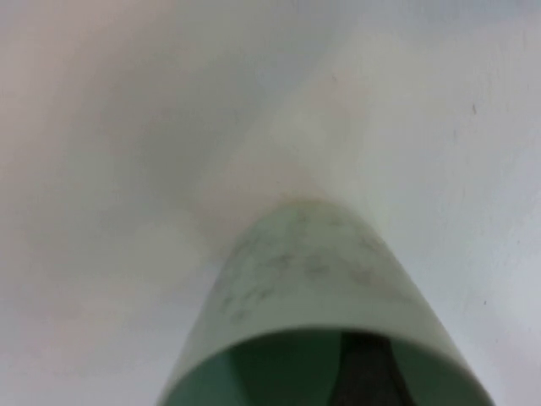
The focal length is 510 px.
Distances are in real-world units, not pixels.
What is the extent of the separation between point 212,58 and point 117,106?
43 millimetres

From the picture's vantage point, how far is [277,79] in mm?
186

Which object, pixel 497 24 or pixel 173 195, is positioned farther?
pixel 173 195

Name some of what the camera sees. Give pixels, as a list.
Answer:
- cup [314,279]

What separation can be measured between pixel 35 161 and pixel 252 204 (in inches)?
3.59

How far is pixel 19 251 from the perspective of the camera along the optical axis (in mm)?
229

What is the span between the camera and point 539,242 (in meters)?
0.204

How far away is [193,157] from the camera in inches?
8.01

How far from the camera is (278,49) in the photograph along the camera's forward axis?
18.2 cm

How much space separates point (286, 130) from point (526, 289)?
0.119m

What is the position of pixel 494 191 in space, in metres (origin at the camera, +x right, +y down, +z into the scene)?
(0.087, -0.007, 0.197)

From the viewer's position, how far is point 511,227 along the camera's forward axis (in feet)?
0.663

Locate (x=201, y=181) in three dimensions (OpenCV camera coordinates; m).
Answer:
(-0.027, -0.012, 0.208)

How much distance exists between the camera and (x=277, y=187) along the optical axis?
205 mm

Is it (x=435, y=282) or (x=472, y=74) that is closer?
(x=472, y=74)

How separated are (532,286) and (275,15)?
149 mm

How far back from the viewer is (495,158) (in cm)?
19.1
